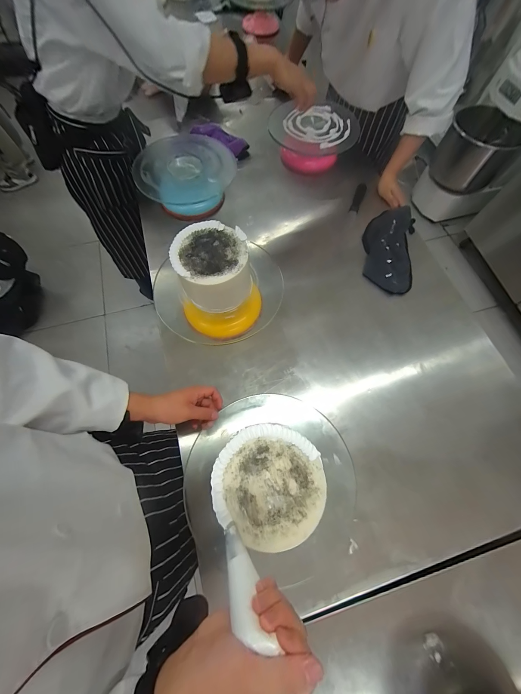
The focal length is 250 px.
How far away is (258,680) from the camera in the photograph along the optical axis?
0.669 feet

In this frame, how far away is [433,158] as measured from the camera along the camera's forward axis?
5.418 feet

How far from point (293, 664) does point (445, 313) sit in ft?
2.540

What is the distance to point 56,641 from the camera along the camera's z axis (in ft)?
0.706

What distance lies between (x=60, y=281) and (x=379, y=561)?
1.933 m

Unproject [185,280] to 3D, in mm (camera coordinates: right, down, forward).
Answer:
(-140, -124, 474)

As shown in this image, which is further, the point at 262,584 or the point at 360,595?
the point at 360,595

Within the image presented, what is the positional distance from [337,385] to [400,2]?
87.1 cm

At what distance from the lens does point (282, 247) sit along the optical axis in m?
0.771

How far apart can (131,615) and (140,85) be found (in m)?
1.345

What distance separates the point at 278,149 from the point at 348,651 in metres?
1.264

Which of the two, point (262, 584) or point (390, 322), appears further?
point (390, 322)

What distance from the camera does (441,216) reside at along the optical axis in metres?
1.675

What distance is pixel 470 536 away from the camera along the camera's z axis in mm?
482

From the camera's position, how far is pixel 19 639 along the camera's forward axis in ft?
0.609

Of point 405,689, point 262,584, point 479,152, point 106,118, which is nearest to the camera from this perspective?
point 262,584

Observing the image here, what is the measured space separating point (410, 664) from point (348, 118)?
1295 millimetres

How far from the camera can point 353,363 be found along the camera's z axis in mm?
618

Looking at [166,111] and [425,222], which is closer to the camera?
[166,111]

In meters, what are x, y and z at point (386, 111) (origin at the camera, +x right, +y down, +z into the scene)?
(0.405, -0.762, 0.819)

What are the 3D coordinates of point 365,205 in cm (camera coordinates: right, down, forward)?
(32.8, -44.3, 79.4)

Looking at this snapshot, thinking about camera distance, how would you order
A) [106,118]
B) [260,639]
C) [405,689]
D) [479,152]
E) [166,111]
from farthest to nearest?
[479,152] → [166,111] → [106,118] → [405,689] → [260,639]

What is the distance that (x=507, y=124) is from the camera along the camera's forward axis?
1.353 m
